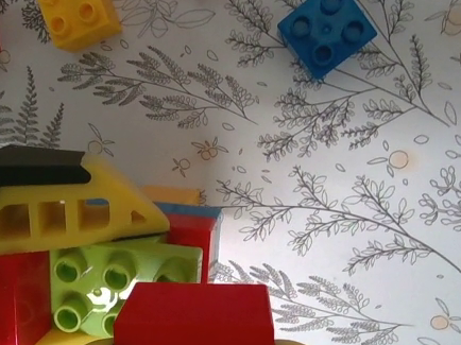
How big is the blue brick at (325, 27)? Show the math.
Actual size ≈ 3.1 cm
Edges: (304, 1), (348, 56)
Size in pixels = √((348 - 304)² + (56 - 1)²) = 70 px
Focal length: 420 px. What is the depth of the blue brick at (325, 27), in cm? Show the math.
Distance from the camera = focal length × actual size / size in pixels = 420 × 3.1 / 70 = 18.6 cm
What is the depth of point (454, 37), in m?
0.19
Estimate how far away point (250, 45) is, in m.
0.21
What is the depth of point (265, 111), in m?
0.21
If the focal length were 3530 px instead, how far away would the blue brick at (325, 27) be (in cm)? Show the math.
Distance from the camera = focal length × actual size / size in pixels = 3530 × 3.1 / 70 = 156.3 cm
